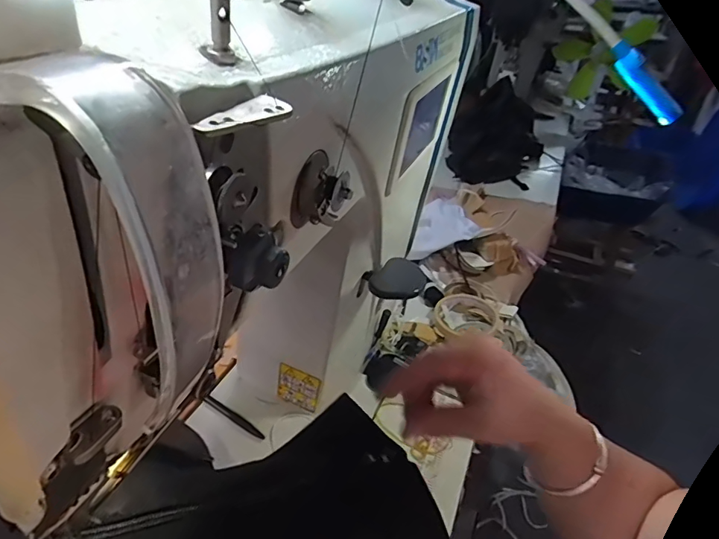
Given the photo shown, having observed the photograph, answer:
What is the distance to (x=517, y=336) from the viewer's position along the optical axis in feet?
2.216

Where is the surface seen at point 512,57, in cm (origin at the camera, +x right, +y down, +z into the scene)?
(40.7, -56.2, 126.5)

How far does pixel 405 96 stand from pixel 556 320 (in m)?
1.735

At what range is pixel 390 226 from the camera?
71.2 cm

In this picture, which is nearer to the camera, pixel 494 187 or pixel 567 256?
pixel 494 187

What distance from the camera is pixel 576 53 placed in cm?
152.6

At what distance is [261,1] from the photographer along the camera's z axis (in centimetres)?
23.9

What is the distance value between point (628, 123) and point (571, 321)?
1090mm

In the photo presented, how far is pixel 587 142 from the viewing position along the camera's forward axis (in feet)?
6.610

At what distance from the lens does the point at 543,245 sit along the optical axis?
0.955 metres

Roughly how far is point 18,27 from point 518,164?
45.10 inches

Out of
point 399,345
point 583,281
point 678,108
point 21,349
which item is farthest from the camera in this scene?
point 583,281

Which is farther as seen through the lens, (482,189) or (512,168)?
(512,168)

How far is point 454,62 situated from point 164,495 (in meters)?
0.393

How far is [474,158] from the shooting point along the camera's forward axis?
112.5cm

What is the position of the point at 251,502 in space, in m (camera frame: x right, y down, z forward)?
(-0.061, 0.132, 0.271)

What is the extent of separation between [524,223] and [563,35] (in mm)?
1094

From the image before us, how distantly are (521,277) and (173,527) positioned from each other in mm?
666

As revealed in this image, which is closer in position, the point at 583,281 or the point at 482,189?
the point at 482,189

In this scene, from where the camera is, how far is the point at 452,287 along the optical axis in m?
0.729

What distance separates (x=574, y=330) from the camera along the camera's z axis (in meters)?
1.813

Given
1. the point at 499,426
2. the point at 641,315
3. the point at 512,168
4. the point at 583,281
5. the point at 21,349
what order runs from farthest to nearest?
the point at 583,281 > the point at 641,315 > the point at 512,168 > the point at 499,426 > the point at 21,349

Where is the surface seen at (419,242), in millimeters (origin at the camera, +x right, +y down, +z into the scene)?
(99, -45, 782)
